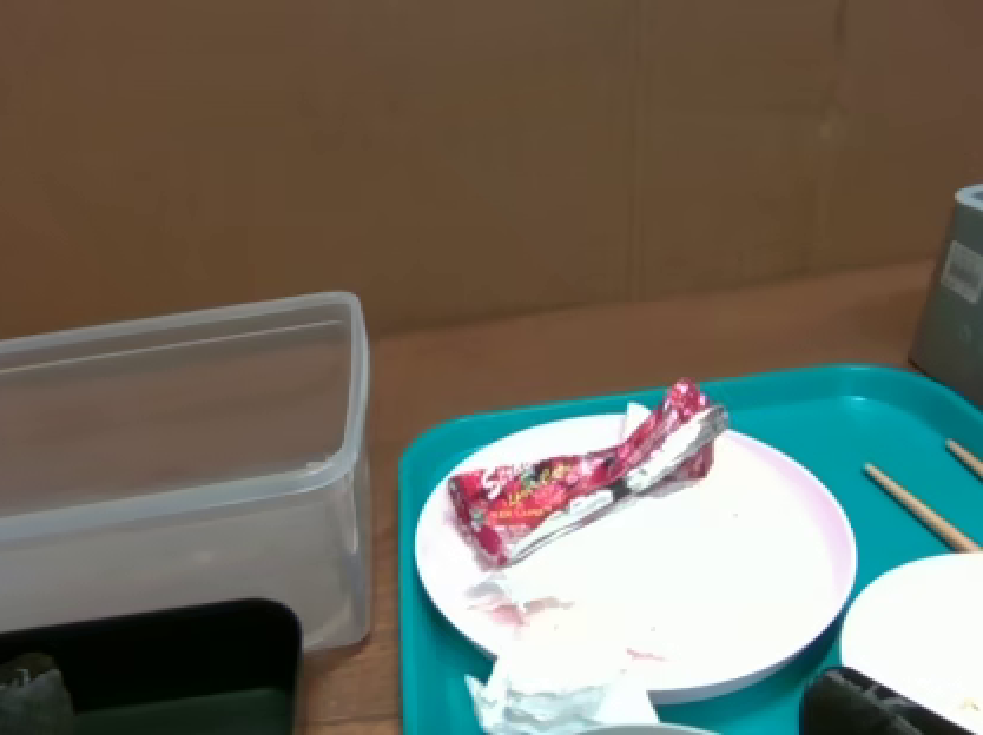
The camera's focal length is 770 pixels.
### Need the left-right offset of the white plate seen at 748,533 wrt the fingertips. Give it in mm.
Should be 141 millimeters right.

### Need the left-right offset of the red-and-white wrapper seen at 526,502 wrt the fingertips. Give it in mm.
Should be 41 millimeters right.

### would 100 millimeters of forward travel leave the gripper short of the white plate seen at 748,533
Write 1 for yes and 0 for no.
1

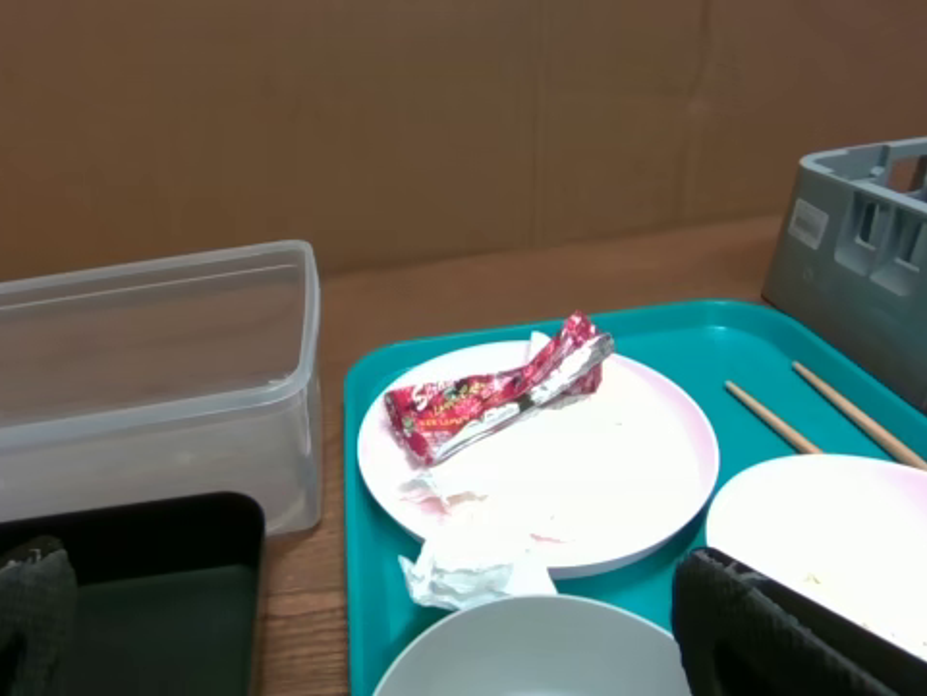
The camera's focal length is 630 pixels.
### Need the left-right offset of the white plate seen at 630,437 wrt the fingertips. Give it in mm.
Should be 141 millimeters right.

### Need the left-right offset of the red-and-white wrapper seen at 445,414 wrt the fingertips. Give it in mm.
Should be 39 millimeters right.

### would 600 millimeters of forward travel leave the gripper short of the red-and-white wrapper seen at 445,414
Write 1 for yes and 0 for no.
0

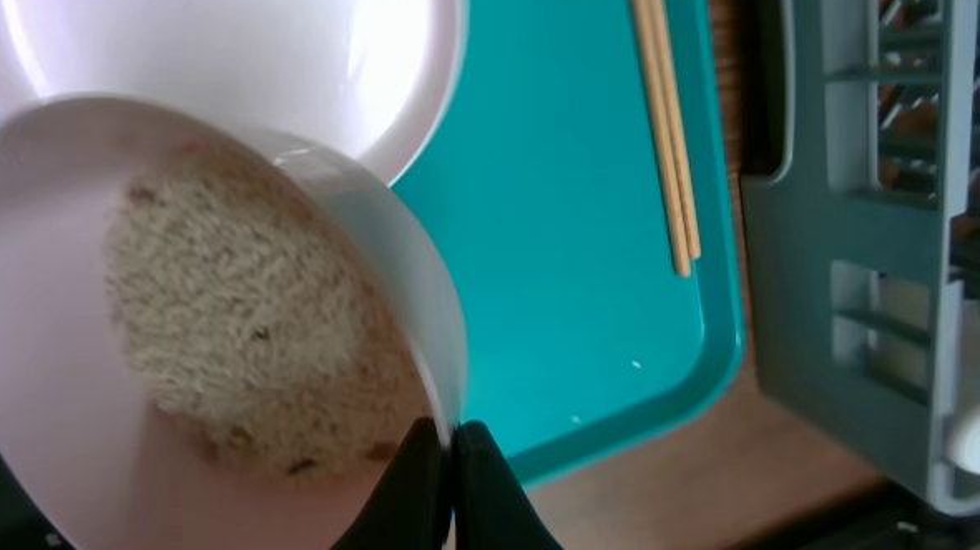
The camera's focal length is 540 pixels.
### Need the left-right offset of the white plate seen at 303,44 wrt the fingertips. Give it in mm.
Should be 60 millimeters left.

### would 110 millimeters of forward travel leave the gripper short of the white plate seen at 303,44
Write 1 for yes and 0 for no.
1

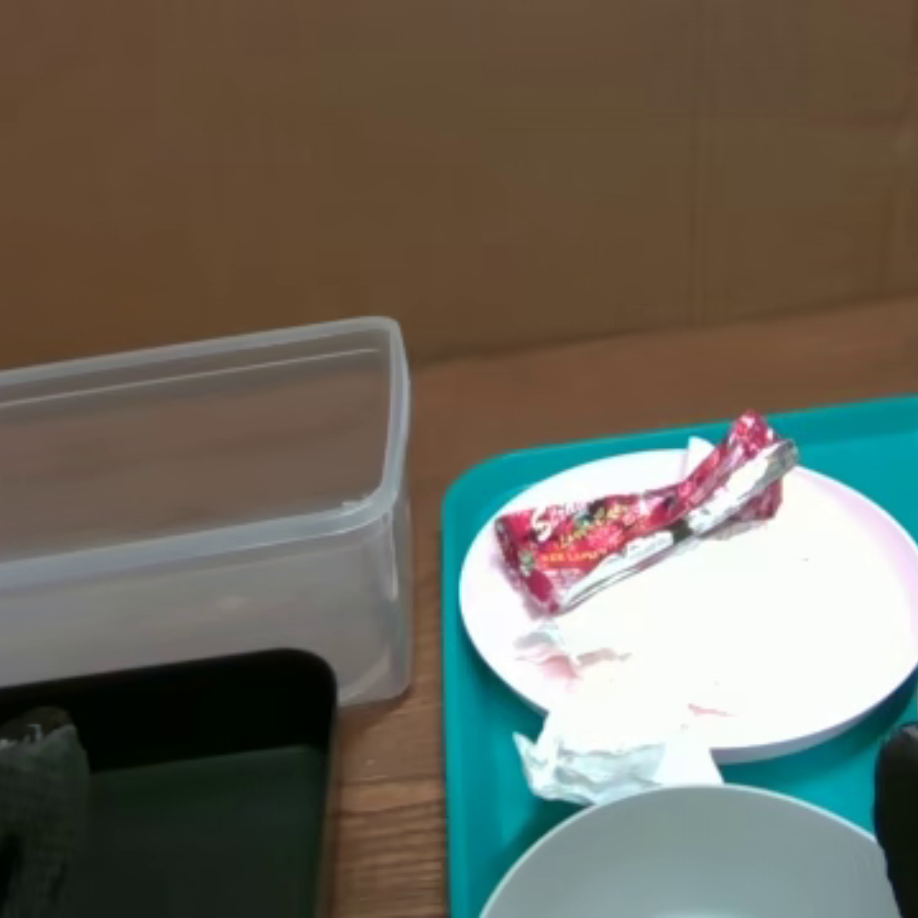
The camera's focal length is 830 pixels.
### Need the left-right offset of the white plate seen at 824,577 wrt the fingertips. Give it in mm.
Should be 143 millimeters right.

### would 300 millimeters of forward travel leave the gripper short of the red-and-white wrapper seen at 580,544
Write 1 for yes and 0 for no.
0

